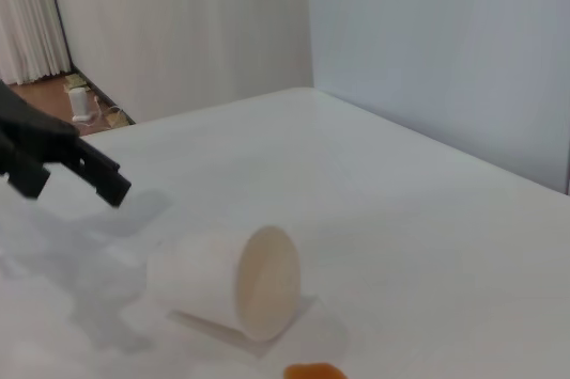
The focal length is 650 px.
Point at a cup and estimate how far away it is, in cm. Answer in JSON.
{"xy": [233, 279], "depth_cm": 39.5}
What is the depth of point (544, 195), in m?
0.543
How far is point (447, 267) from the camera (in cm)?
46.7
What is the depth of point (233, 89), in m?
1.454
